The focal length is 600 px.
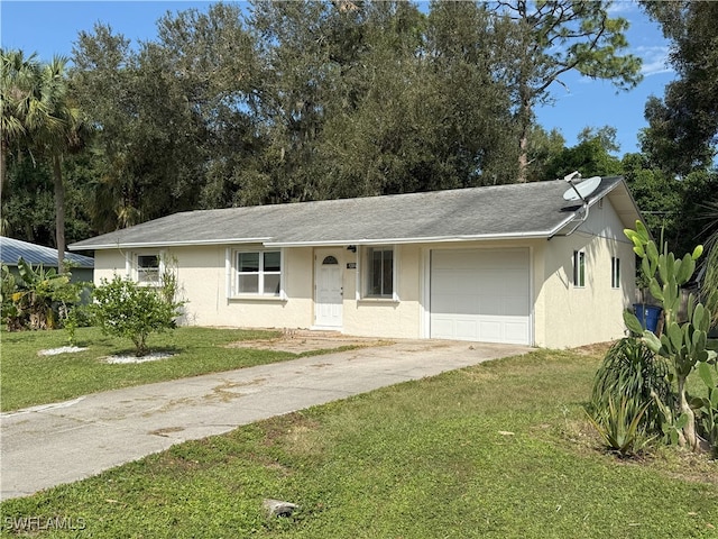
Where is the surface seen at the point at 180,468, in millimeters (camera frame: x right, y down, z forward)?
(-1452, 1616, 4836)

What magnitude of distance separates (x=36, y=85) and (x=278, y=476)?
2138 cm

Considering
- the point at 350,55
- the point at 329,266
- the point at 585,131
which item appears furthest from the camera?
the point at 585,131

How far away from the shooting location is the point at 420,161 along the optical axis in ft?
78.9

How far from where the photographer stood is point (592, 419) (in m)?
5.51

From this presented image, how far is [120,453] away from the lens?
206 inches

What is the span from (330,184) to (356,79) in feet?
18.5

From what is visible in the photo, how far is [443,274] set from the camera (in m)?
14.2

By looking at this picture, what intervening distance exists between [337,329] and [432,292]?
3.02 metres

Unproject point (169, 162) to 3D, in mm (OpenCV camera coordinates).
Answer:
(-9445, -5353, 29781)

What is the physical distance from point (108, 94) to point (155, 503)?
86.1 feet

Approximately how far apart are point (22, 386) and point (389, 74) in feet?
65.4

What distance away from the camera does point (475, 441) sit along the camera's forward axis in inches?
216

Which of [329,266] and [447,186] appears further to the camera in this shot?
[447,186]

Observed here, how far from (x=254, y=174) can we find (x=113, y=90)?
23.5 ft

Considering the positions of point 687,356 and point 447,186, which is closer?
point 687,356

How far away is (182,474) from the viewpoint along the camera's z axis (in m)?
4.73

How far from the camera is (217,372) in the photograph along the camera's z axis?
9.61 metres

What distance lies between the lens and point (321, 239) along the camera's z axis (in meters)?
15.2

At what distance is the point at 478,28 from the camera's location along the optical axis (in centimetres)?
2464

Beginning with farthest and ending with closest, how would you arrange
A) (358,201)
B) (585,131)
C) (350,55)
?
(585,131)
(350,55)
(358,201)

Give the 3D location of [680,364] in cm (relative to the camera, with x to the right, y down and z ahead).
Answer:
(284, 84, 527)

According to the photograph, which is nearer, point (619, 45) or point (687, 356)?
point (687, 356)
